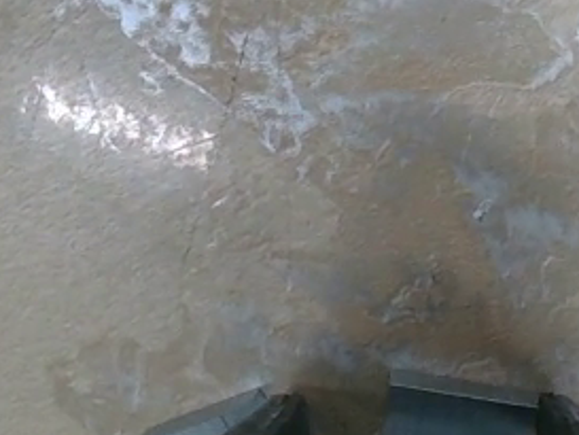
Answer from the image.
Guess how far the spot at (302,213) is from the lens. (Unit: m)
Depth: 0.141 m.
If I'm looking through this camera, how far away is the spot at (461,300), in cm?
Close to 14.0 cm.
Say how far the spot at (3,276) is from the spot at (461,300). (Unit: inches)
Somewhere around 3.2 in.
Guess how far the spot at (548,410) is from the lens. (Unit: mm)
131 mm, roughly.
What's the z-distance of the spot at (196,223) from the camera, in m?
Depth: 0.145 m.
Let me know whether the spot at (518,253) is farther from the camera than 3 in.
yes
